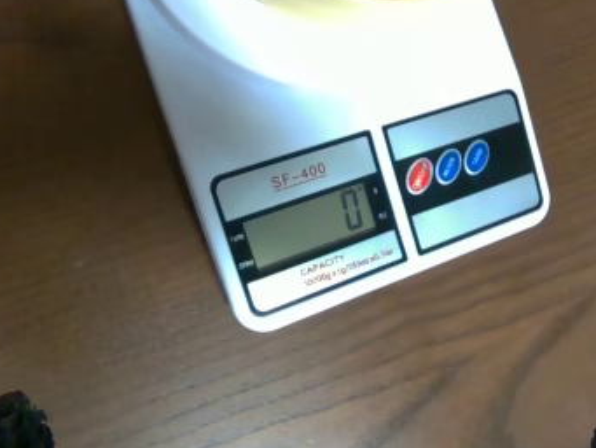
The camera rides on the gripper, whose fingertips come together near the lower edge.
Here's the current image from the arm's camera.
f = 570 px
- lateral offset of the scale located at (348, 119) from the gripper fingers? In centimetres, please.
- 1.0cm to the right.
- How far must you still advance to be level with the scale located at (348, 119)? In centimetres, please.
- 15.2cm.
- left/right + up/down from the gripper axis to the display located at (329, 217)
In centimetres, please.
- 0.2cm to the right / 2.0cm down.
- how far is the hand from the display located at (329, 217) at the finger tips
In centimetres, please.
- 13.4cm.
